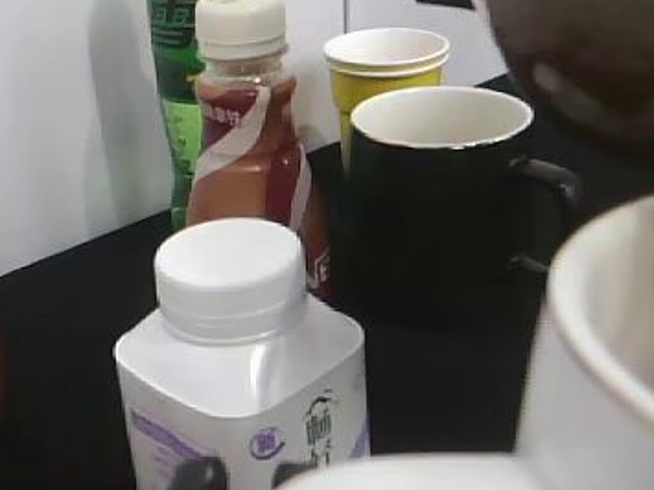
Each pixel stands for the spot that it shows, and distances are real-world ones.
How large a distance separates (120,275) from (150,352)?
9.05 inches

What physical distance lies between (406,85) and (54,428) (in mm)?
280

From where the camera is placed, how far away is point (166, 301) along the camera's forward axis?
22.9cm

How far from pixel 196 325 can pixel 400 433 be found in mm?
138

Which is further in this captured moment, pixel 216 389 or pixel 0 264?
pixel 0 264

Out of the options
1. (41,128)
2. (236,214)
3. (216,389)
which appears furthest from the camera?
(41,128)

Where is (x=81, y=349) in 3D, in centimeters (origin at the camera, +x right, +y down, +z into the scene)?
(-10.8, 4.6, 39.1)

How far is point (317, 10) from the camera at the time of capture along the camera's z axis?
58.7cm

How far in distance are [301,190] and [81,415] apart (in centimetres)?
12.4

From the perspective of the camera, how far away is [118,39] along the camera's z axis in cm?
48.1

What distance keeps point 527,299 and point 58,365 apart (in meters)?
0.21

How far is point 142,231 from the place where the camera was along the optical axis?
0.50 metres

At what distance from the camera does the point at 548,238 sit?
458mm

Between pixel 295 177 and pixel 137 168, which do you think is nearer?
pixel 295 177

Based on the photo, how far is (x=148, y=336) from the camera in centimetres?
23.6

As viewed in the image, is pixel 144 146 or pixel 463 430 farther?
pixel 144 146

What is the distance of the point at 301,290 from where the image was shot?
0.777ft

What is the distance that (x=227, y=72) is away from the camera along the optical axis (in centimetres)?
31.9

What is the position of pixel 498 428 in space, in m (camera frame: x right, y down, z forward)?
(0.062, 0.068, 0.340)

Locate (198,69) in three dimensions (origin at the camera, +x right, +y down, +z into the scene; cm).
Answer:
(-6.0, -8.2, 42.3)

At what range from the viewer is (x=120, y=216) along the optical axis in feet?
1.67

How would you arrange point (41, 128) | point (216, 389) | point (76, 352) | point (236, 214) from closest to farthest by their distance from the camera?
point (216, 389) < point (236, 214) < point (76, 352) < point (41, 128)

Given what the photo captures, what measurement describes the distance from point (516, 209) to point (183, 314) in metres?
0.22
